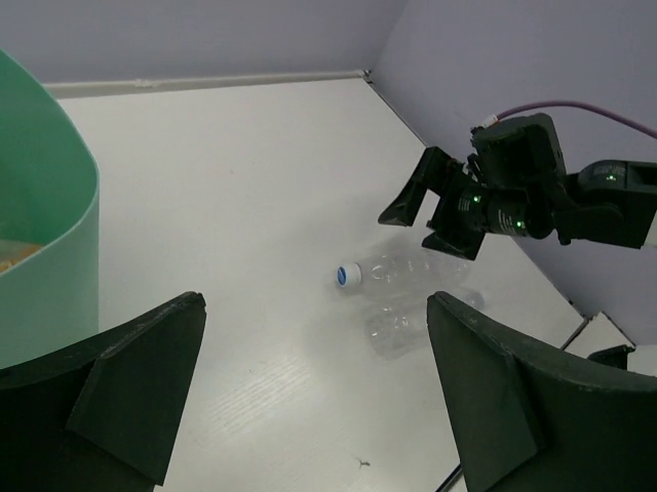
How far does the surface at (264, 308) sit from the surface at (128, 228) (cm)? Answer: Roughly 19.3 centimetres
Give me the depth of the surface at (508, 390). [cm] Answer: Roughly 8.3 centimetres
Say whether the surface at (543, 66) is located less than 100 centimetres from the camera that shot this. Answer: Yes
